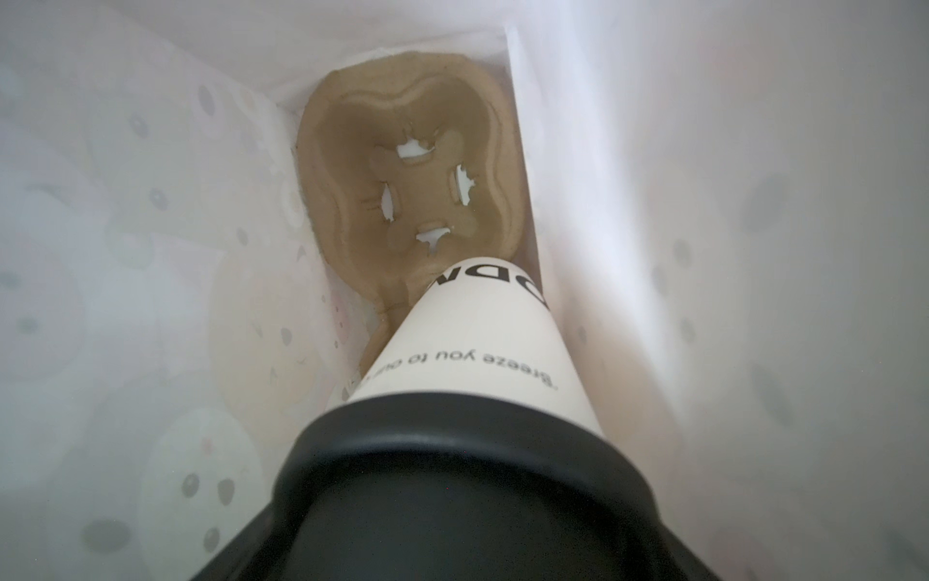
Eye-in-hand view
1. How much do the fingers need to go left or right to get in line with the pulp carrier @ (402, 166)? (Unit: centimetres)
left: 3.2 centimetres
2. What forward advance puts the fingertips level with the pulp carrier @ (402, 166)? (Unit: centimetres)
13.3 centimetres
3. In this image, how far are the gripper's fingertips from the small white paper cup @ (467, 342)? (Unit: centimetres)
4.6 centimetres
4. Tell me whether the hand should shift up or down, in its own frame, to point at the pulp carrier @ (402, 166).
up
